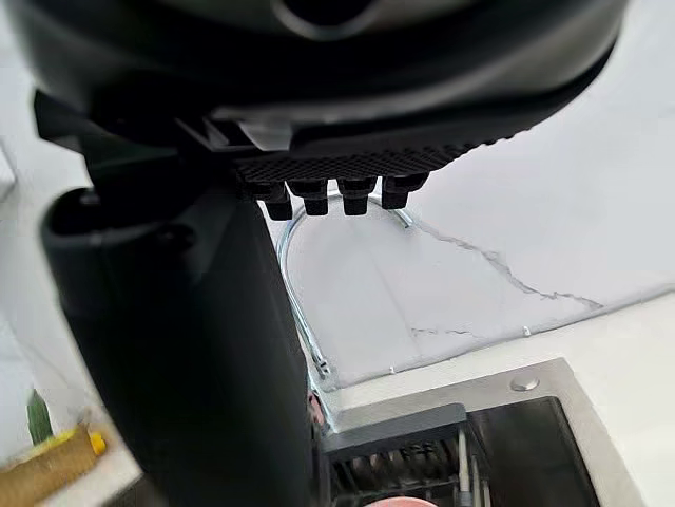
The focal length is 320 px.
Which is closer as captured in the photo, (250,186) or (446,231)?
(250,186)

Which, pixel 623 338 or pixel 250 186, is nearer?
pixel 250 186

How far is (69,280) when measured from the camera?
0.044 metres

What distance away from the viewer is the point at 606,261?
400 millimetres

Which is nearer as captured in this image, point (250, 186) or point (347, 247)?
point (250, 186)

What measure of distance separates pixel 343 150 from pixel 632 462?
0.313 metres

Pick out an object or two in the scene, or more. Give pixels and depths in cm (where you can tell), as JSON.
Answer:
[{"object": "rack", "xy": [402, 428], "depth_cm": 37.6}, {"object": "tap", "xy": [304, 324]}]

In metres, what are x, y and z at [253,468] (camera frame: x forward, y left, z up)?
(0.063, 0.018, -0.041)

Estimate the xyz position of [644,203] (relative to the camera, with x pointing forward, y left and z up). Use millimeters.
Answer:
(374, -362, 70)

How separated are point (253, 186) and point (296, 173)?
0.014m

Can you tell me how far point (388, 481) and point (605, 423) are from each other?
0.781 feet

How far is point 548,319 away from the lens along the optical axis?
0.439 meters

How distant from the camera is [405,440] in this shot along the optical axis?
1.192 feet

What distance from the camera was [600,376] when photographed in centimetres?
32.3

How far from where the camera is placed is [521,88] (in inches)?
1.93

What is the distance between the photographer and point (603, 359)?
0.343 m

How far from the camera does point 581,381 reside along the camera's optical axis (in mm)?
329

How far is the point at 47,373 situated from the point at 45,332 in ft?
0.413
